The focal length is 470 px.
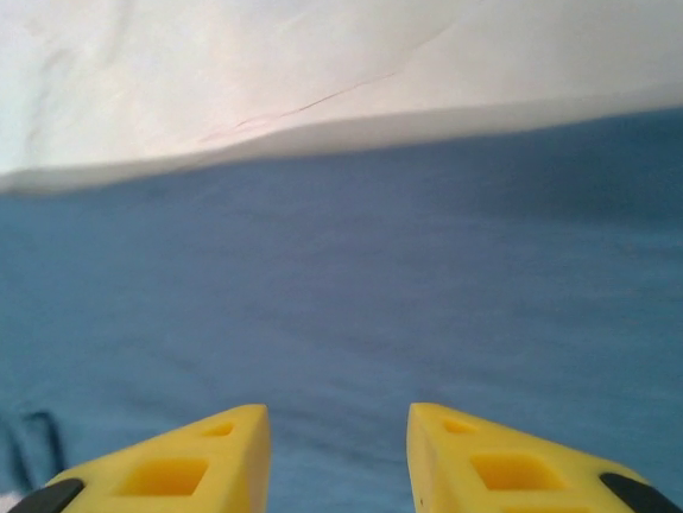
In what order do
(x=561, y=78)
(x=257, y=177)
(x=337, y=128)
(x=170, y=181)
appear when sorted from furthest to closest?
(x=170, y=181) → (x=257, y=177) → (x=337, y=128) → (x=561, y=78)

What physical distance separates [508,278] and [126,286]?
172mm

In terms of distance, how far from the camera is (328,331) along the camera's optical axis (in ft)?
0.550

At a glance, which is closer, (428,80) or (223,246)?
(428,80)

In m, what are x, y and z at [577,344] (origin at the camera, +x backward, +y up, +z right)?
(-0.128, -0.024, 0.064)

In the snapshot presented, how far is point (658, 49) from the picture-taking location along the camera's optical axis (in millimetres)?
97

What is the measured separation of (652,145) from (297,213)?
0.098 metres

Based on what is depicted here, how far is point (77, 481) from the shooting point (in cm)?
6.2

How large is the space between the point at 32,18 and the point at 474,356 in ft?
0.692

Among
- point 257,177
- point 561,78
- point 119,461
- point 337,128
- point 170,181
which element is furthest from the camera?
point 170,181

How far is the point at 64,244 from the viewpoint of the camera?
0.752 feet

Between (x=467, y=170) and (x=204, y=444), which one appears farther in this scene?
(x=467, y=170)

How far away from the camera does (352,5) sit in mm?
123

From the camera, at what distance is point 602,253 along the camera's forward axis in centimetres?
11.6

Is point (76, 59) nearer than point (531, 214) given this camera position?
No

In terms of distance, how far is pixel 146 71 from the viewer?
0.164m

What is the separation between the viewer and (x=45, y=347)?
0.922ft

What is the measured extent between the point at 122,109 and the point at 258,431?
5.78 inches

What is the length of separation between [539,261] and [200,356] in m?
0.151

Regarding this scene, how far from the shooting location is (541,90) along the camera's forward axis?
0.360ft

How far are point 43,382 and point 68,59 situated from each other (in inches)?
8.63

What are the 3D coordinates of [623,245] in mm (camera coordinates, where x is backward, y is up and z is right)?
(-114, 3, 68)

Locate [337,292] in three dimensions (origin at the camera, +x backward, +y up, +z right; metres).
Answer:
(-0.159, -0.012, -0.001)
